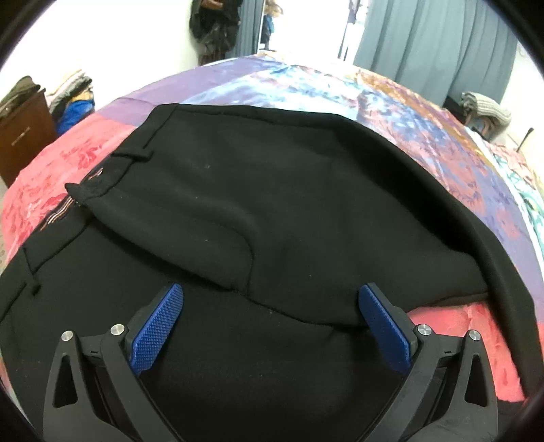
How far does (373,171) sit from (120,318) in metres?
0.218

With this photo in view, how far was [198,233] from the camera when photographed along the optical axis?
11.7cm

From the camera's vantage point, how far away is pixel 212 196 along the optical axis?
0.448 ft

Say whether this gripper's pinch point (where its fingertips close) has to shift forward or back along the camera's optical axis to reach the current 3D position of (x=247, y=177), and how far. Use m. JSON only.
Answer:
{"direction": "forward", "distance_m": 0.023}

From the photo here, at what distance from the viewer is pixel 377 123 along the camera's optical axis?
319mm

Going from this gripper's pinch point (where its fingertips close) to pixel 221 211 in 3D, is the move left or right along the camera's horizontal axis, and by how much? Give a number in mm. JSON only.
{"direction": "left", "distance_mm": 29}

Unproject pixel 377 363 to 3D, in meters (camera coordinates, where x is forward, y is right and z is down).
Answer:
(0.083, 0.057, 0.073)

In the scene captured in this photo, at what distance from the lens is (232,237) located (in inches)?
4.69

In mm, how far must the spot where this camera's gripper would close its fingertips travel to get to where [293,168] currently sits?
91

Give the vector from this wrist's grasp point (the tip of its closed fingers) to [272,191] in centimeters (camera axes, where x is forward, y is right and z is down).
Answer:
(1.6, 0.3, -5.9)

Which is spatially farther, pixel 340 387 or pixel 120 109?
pixel 120 109

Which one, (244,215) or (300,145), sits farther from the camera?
(300,145)

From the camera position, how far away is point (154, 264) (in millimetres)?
111

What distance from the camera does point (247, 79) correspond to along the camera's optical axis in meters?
0.364

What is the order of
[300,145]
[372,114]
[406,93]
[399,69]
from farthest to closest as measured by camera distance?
[399,69] → [406,93] → [372,114] → [300,145]

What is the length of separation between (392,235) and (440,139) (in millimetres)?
528

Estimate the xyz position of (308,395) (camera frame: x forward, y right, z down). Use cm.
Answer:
(7.3, 1.9, 8.0)

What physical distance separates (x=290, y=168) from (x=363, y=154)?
73 mm

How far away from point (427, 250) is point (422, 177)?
0.063 m

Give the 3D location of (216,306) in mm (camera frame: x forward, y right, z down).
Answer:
(100, -27, 42)

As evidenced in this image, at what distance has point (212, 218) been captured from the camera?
0.125 metres

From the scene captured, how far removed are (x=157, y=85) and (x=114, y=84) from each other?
58.24 inches

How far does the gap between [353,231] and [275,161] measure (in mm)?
84

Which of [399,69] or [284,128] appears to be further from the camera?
[399,69]

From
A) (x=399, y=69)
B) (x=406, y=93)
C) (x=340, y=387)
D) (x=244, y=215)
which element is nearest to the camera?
(x=340, y=387)

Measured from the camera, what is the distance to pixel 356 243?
4.95 inches

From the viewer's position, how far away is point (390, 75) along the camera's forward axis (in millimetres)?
1387
